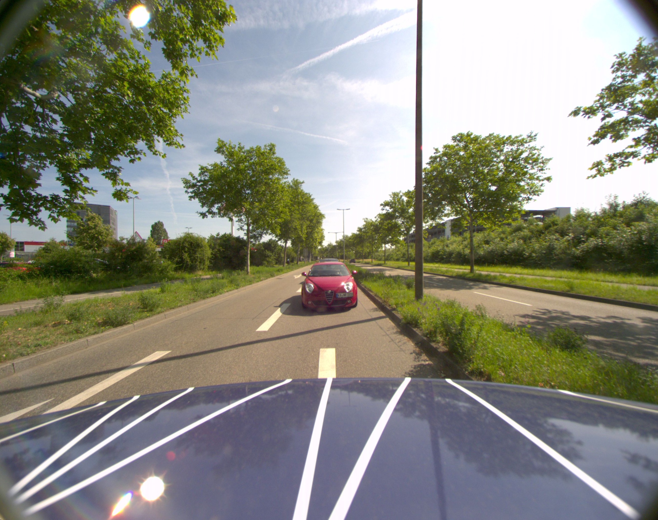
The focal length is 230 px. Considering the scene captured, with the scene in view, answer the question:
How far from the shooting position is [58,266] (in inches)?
474

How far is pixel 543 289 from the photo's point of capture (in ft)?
35.3

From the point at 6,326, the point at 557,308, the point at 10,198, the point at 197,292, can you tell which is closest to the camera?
the point at 6,326

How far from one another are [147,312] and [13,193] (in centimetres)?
423

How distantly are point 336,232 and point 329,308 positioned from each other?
69.7 metres

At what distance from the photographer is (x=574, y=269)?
20.4 m

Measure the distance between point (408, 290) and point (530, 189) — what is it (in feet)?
49.4

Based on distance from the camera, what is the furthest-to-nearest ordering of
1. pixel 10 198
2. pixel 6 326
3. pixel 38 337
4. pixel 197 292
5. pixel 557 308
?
pixel 197 292
pixel 557 308
pixel 10 198
pixel 6 326
pixel 38 337

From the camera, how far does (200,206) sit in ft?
53.2

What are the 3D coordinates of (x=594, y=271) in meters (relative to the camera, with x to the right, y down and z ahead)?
(21.57, 0.72, 18.88)

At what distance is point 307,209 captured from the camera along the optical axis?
31784 mm

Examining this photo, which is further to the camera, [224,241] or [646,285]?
[224,241]

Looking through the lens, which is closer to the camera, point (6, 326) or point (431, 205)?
point (6, 326)

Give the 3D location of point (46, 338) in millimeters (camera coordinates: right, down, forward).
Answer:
(-5667, 1513, 4614)

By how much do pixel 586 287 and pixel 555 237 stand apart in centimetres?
2033

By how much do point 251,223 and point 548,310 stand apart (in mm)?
20629

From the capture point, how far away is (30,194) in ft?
19.7

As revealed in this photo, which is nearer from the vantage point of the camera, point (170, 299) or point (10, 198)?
point (10, 198)

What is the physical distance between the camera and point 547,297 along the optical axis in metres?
9.79

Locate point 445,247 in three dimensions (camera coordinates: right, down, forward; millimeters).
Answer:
(23478, -3126, 47183)

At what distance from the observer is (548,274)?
18.8 metres

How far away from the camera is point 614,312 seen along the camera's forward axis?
7.17 metres

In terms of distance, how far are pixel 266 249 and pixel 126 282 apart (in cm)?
3965
